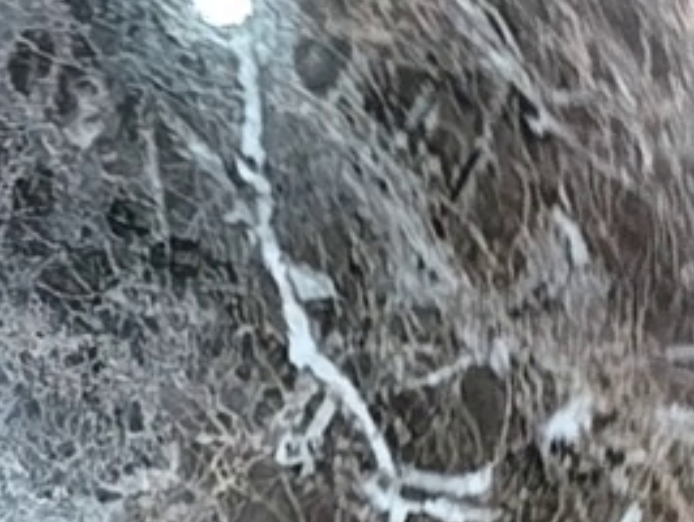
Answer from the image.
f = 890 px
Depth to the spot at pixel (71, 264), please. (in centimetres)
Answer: 23
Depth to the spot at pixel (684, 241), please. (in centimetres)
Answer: 22
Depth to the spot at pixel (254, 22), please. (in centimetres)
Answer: 24
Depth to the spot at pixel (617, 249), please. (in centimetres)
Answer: 23
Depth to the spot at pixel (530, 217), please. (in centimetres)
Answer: 23
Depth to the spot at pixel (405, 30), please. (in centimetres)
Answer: 24
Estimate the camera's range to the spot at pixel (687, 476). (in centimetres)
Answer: 22
